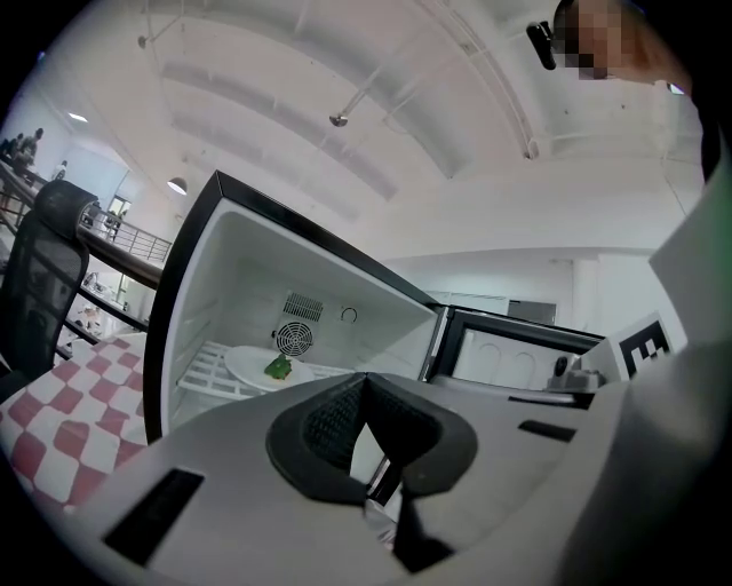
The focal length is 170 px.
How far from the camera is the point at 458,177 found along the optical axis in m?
2.092

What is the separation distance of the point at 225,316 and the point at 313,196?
11.341ft

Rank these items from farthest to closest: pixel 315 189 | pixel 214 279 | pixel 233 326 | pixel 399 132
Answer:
pixel 315 189, pixel 399 132, pixel 233 326, pixel 214 279

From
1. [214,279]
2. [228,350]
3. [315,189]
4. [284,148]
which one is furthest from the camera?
[315,189]

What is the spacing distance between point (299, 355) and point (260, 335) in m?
0.097

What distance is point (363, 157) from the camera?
2.435 m

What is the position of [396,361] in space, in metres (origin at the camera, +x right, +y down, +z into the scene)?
(0.065, 0.147, 0.349)

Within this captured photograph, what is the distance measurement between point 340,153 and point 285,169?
1.002 meters

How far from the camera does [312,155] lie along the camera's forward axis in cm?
241.0

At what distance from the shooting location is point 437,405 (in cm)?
6.6

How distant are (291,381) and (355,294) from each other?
0.628 ft

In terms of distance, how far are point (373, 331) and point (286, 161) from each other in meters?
3.346

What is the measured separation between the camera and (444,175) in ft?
7.323

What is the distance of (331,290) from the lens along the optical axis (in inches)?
14.79

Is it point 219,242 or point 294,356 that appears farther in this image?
point 294,356

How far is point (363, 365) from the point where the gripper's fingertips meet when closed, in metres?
0.332

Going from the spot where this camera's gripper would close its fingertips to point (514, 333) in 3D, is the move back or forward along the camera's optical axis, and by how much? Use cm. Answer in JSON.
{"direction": "forward", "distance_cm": 11.2}

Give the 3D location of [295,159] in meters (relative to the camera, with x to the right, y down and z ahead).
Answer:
(-1.195, -2.266, 2.412)

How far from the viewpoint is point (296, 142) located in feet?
7.139

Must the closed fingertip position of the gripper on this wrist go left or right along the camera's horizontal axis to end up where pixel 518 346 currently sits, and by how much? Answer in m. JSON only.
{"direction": "right", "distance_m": 0.237}

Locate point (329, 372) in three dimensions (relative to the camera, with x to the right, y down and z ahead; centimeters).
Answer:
(-7.9, 18.0, 36.0)

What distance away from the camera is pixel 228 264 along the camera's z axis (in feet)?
0.743

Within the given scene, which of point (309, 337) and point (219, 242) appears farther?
point (309, 337)

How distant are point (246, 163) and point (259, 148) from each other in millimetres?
357

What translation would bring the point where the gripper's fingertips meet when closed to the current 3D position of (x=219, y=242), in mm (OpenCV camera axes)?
(-158, -104, 32)

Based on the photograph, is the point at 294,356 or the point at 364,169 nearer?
the point at 294,356

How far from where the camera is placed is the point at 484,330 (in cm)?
25.5
